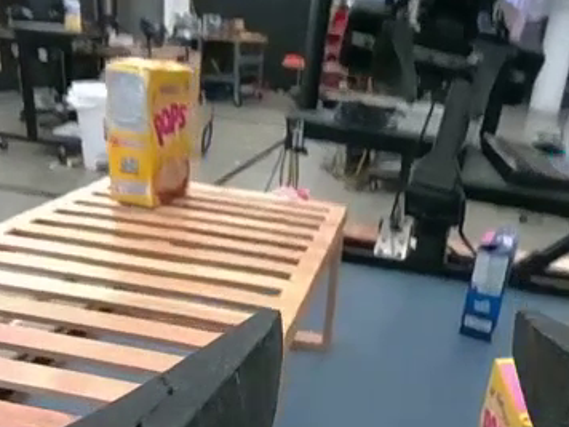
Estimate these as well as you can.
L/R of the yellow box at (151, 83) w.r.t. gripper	Left
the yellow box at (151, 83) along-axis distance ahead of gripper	14 inches
